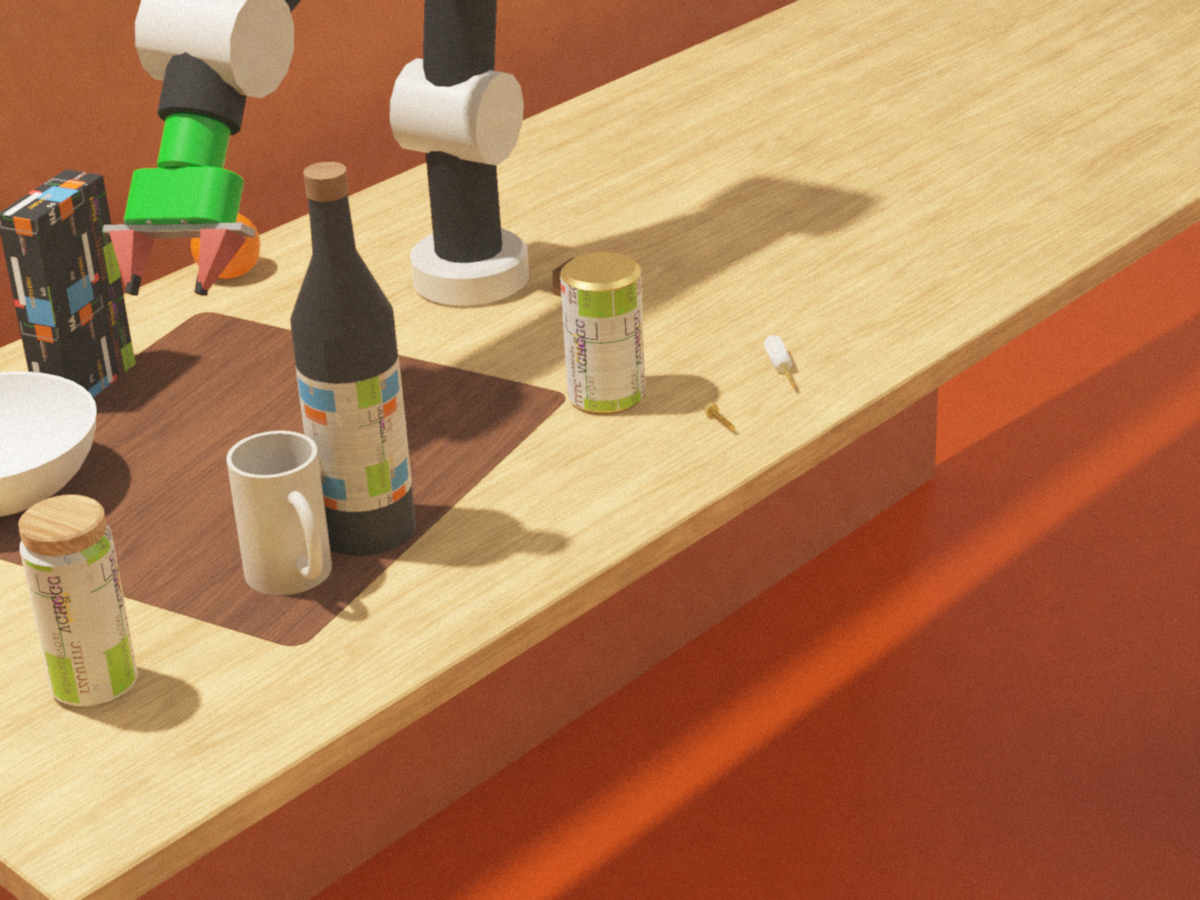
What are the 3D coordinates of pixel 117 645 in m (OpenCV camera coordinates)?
(-0.331, 0.134, 1.527)

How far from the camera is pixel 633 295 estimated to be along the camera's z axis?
1.812 metres

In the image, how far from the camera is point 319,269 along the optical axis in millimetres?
1591

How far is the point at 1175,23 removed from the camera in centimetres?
257.2

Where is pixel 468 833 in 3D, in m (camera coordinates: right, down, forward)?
(-0.168, 0.491, 2.850)

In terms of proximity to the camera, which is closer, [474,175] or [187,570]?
[187,570]

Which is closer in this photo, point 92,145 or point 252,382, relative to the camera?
point 252,382

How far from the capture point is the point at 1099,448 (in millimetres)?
3587

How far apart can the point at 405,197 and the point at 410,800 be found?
0.916 m

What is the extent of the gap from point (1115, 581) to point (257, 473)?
1.905 metres

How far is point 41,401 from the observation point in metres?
1.838

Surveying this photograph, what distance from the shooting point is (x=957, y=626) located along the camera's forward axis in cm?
318.8

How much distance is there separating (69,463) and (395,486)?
0.874 feet

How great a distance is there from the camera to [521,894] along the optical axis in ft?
9.017

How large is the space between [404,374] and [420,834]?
107.8 cm

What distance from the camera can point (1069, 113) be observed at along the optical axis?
2361mm

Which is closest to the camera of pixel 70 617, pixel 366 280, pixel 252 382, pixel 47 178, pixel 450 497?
pixel 70 617

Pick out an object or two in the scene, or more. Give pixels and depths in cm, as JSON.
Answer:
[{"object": "box", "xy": [68, 282], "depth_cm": 185.9}, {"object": "can", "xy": [603, 332], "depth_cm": 181.5}]
